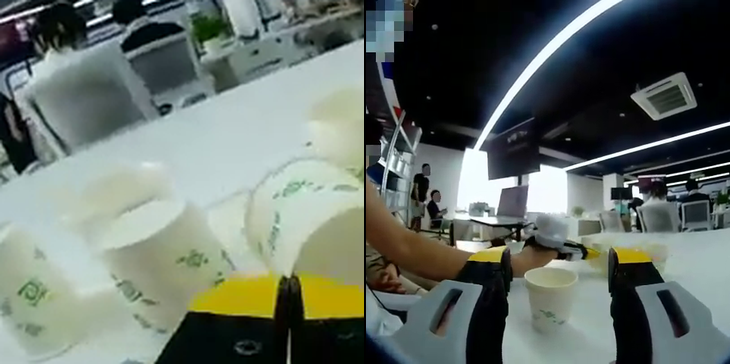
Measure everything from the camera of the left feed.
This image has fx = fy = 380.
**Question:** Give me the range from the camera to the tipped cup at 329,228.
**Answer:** approximately 11.5 centimetres

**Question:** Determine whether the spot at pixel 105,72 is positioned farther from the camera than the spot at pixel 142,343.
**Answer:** yes

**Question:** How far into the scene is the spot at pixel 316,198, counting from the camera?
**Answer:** approximately 12.8 centimetres

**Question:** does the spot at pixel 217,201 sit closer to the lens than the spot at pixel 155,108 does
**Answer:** yes

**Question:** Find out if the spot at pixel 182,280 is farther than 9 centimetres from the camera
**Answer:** yes

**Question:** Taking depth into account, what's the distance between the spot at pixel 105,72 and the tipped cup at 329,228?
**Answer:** approximately 112.2 centimetres

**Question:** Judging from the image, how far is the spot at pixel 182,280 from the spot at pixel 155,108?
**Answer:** approximately 114.7 centimetres

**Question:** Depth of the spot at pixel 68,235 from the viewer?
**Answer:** approximately 44.1 centimetres

